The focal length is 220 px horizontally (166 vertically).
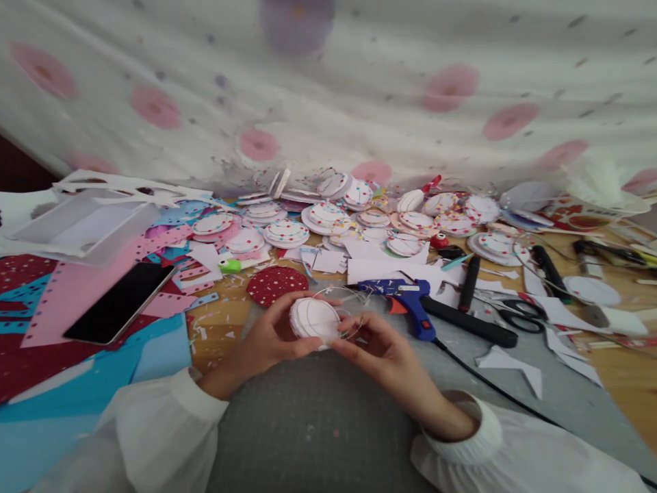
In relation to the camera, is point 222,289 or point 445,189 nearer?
point 222,289

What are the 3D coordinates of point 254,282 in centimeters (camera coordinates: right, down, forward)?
(-12.3, 7.9, 34.6)

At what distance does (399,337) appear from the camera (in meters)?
0.236

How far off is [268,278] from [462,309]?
297 mm

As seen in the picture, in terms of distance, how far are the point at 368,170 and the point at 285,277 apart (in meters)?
0.351

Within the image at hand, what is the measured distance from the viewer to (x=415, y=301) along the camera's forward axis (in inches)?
12.46

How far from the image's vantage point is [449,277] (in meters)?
0.381

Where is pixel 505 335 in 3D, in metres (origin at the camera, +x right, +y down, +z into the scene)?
(0.230, 0.156, 0.307)

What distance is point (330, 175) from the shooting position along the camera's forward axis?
473 millimetres

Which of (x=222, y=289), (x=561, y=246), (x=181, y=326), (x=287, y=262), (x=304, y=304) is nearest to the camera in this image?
(x=304, y=304)

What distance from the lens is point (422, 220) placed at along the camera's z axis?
18.27 inches

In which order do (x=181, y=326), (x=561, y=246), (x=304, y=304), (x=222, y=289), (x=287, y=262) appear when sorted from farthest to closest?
(x=561, y=246) > (x=287, y=262) > (x=222, y=289) > (x=181, y=326) > (x=304, y=304)

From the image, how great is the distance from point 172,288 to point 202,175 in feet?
1.090

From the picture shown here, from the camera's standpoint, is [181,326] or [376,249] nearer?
[181,326]

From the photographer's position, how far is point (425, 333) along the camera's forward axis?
0.296m

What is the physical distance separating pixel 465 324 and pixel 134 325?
0.473 metres

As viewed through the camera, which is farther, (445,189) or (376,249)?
(445,189)

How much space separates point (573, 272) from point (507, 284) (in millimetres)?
165

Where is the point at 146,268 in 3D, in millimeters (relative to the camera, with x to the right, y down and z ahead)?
(-587, 96, 651)

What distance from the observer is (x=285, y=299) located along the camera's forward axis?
26.3 cm

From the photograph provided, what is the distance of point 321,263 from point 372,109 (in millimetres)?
354

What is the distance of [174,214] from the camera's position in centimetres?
43.8

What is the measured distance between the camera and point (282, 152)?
430 mm
